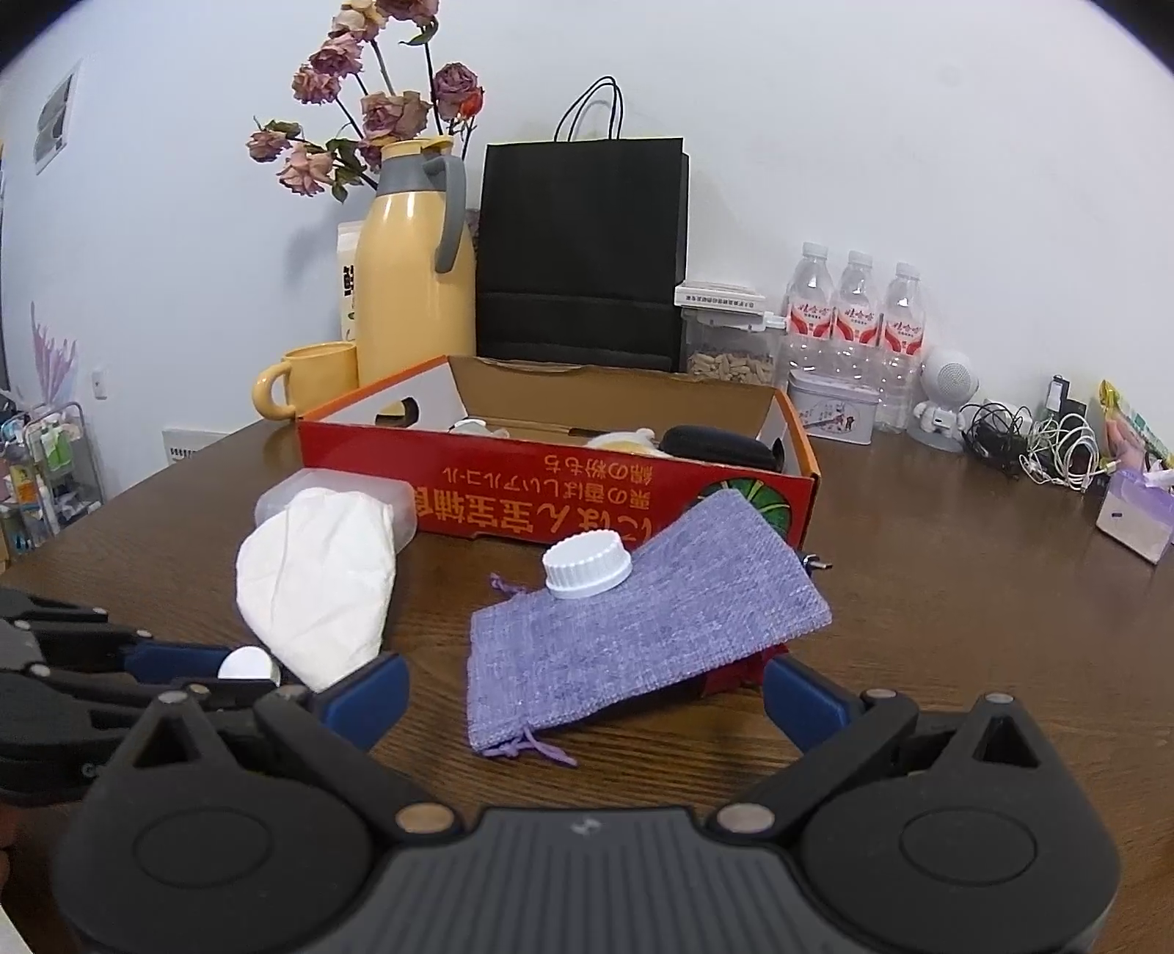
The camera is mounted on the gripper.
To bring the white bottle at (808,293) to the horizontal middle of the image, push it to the left.
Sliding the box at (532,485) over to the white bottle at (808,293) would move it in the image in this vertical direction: up.
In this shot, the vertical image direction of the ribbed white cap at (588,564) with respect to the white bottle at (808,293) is down.
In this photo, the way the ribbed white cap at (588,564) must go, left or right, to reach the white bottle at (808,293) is right.
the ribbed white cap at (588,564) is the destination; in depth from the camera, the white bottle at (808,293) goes closer
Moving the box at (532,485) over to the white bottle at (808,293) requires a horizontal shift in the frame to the right.
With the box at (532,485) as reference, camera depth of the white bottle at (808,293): farther.
